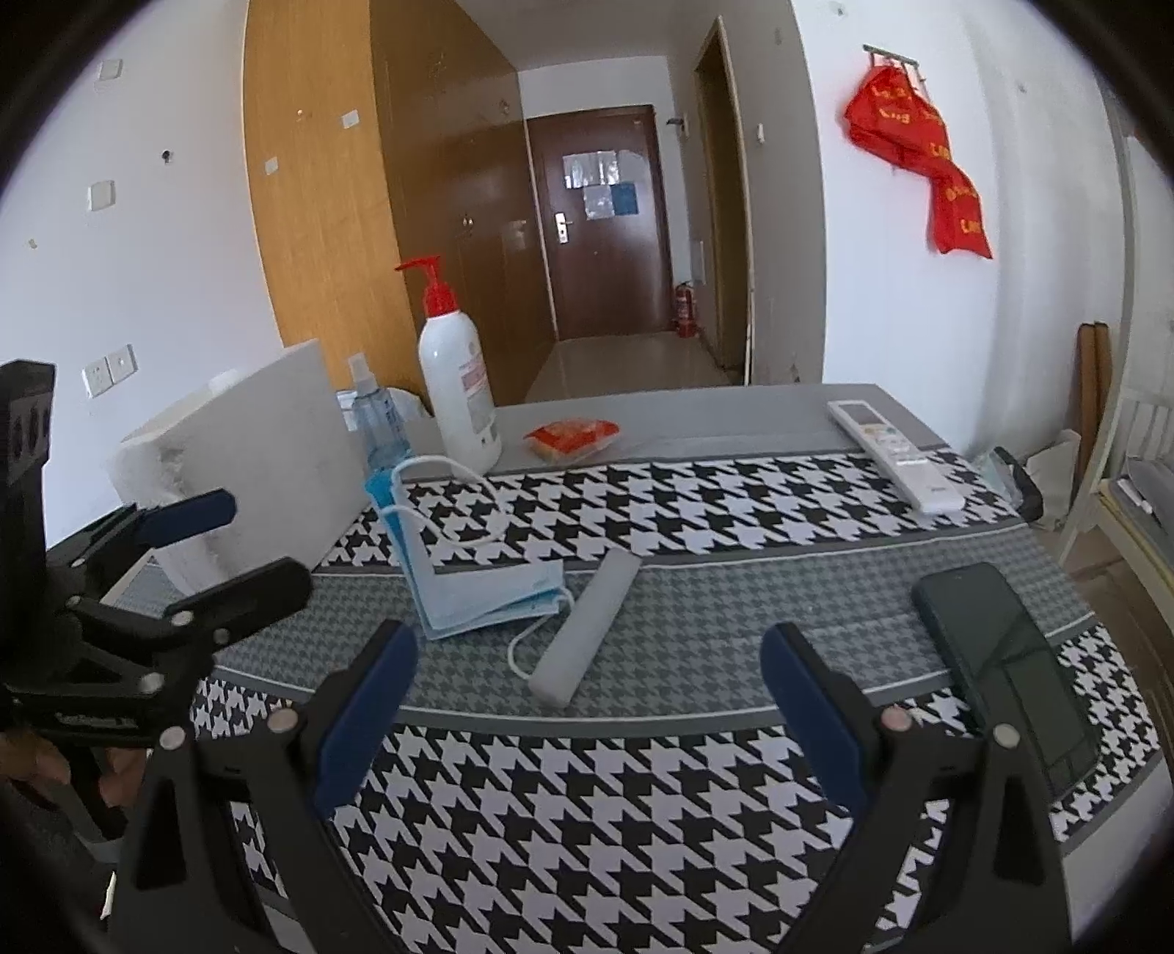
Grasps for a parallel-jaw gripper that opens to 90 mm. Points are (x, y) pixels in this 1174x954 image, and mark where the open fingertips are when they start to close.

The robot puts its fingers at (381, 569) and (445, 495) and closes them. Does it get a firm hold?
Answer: Yes

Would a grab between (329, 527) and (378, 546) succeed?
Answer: No

